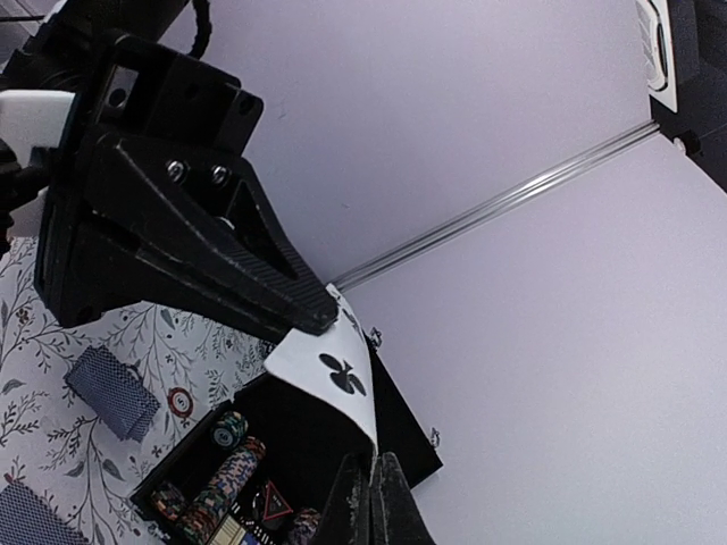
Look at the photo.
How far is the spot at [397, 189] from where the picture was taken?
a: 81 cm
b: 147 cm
a: 81 cm
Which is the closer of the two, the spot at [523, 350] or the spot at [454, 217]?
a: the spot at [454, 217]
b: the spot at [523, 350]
b: the spot at [523, 350]
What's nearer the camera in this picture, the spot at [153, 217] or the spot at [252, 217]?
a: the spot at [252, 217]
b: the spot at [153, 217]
b: the spot at [153, 217]
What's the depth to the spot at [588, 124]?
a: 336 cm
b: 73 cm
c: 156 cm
b: 73 cm
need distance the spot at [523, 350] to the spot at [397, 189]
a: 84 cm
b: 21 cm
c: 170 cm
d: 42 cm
d: 42 cm
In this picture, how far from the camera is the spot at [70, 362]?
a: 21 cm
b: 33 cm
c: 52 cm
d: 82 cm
b: 33 cm
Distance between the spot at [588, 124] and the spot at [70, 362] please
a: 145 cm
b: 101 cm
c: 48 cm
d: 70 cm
b: 101 cm
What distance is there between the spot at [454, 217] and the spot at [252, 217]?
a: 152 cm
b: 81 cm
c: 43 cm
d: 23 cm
b: 81 cm
